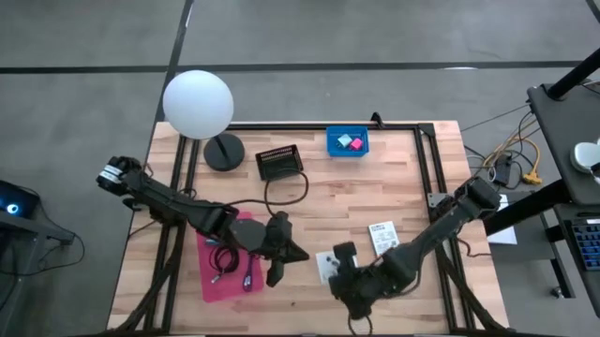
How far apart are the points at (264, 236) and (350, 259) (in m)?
0.25
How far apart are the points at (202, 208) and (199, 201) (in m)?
0.02
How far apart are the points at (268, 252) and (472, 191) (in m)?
0.48
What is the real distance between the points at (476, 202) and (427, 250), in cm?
16.7
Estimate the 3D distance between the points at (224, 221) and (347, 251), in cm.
32.7
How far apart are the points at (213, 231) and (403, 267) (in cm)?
40.5
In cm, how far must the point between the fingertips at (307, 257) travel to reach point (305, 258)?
1.0
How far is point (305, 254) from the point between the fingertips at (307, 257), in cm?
1.5
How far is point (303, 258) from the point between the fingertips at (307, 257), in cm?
1.5
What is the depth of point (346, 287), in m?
0.70
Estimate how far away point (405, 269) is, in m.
0.61
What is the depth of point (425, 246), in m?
0.62
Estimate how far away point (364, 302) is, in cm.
60.6
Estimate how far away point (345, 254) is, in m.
0.76
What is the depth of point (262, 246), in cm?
66.9
